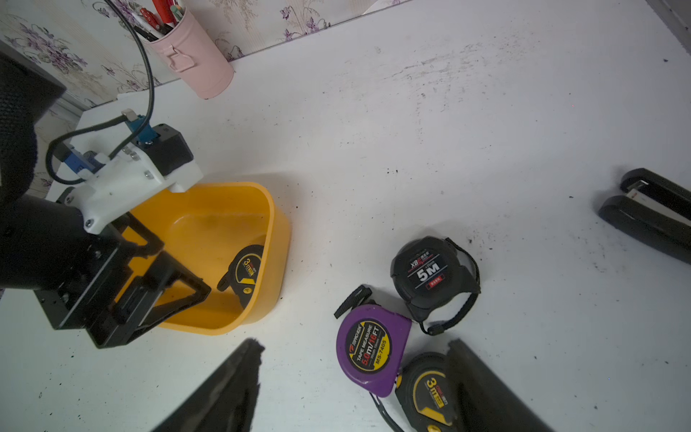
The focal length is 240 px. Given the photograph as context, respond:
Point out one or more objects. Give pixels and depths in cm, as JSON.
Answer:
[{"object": "table", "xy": [448, 130], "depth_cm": 32.9}]

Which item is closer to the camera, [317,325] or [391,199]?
[317,325]

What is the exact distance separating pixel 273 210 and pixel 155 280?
0.395 ft

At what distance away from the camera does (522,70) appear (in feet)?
1.089

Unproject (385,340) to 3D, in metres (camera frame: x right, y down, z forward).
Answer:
(0.037, 0.113, 0.233)

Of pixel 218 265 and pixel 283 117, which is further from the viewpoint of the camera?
pixel 283 117

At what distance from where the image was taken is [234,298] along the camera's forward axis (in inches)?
12.54

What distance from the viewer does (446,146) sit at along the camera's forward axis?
0.321m

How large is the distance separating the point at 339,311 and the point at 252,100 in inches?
15.43

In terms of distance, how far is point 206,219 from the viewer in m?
0.381

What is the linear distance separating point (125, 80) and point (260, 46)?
34.8 cm

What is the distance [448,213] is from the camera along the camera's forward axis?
0.290 meters

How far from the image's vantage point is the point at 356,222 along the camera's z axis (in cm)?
31.6

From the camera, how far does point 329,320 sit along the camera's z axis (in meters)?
0.283

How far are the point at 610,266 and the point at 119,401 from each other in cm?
58.6

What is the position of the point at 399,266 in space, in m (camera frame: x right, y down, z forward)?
(0.051, 0.048, 0.241)

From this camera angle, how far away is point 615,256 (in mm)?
235

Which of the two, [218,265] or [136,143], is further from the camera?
[218,265]
